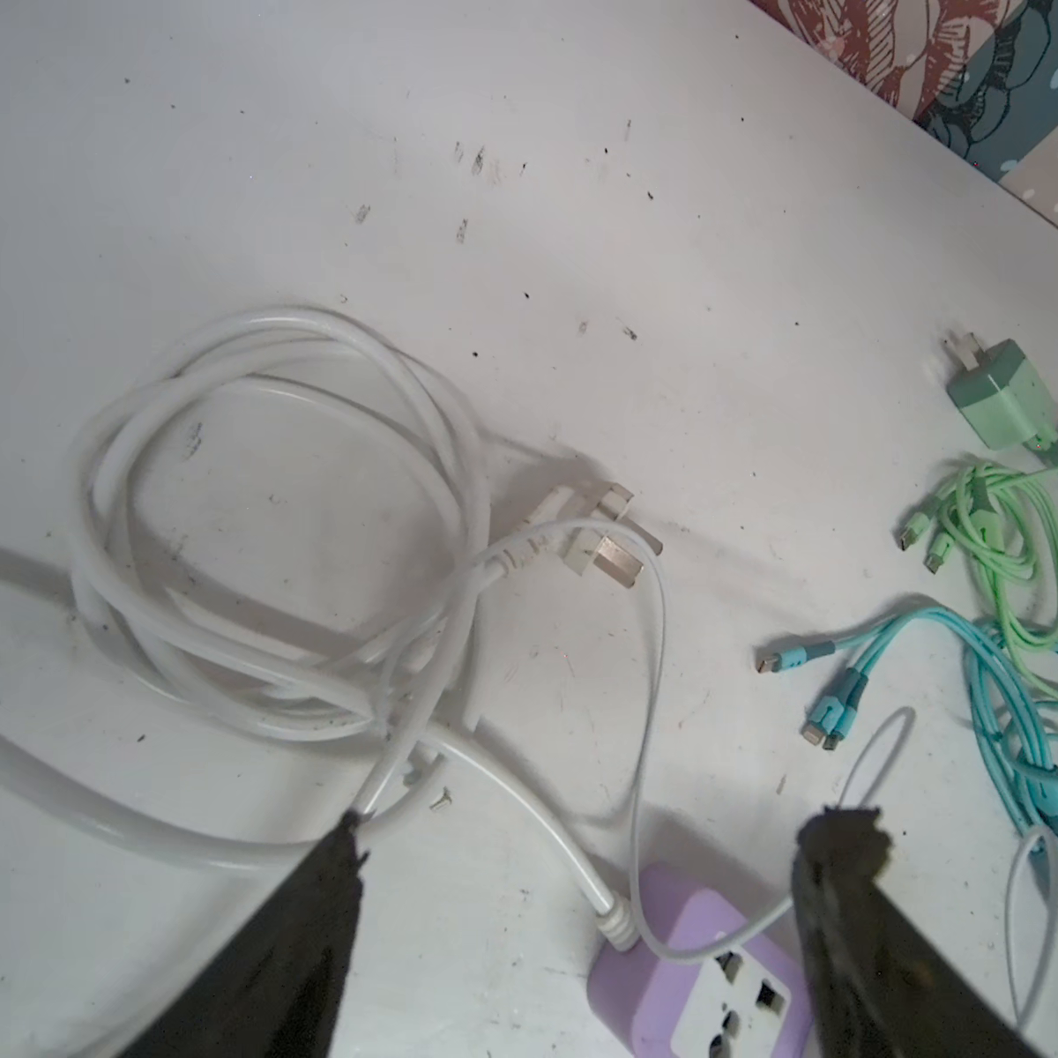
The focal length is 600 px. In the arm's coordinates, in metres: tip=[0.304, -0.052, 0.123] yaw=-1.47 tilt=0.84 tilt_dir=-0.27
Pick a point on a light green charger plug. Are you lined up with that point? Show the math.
Light green charger plug: pixel (1001, 394)
Spot straight below the gripper: (437, 789)
Error right in the picture ~ 0.293 m
Error up in the picture ~ 0.176 m
Picture right, in the arm's axes = (cos(yaw), sin(yaw)) = (cos(-1.47), sin(-1.47)) = (0.101, -0.995)
Picture up, in the arm's axes = (-sin(yaw), cos(yaw)) = (0.995, 0.101)
Move = error right * picture right + error up * picture up = 0.293 * (0.101, -0.995) + 0.176 * (0.995, 0.101) = (0.205, -0.274) m
Target = tip + move = (0.304, -0.052) + (0.205, -0.274) = (0.509, -0.326) m
Distance to move = sqrt(0.205**2 + (-0.274)**2) = 0.342 m
Lined up (within 0.02 m)? 0.342 >= 0.02, so no
